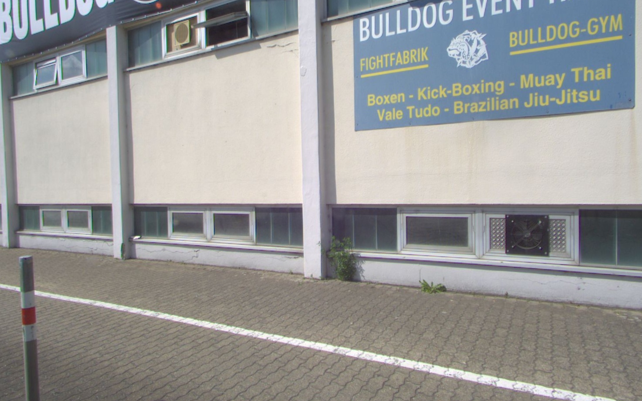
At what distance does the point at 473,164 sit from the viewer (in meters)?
5.07

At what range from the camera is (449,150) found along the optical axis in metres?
5.19

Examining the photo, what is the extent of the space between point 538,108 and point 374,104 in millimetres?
1899

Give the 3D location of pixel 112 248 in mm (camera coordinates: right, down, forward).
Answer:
(-4157, 930, 8424)

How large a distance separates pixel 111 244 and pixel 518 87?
7.57 metres

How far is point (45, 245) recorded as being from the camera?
958cm

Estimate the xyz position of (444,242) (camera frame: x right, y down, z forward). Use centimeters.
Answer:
(151, 50, 531)

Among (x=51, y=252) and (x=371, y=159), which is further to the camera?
(x=51, y=252)

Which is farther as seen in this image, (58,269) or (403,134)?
(58,269)

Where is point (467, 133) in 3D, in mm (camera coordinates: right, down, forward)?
(1718, -752, 5078)

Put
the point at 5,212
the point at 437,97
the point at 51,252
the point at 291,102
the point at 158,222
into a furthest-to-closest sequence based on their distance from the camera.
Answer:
1. the point at 5,212
2. the point at 51,252
3. the point at 158,222
4. the point at 291,102
5. the point at 437,97

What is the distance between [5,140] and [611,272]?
12021 mm

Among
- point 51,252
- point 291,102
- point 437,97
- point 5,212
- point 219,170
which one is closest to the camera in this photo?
point 437,97

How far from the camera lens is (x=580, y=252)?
4.63 metres

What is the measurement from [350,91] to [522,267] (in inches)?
116

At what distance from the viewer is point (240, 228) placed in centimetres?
683

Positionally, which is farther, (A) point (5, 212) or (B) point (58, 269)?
(A) point (5, 212)

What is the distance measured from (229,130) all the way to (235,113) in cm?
27

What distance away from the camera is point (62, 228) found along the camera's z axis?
9295 millimetres

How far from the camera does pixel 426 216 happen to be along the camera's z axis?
5389mm

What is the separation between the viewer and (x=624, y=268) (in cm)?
443

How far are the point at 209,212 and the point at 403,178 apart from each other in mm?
3432

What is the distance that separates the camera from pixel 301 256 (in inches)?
245
